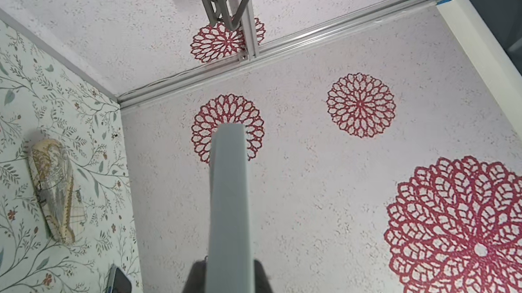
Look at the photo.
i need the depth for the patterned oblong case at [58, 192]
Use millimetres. That's 461 mm.
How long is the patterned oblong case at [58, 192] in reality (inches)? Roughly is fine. My estimate is 6 in.
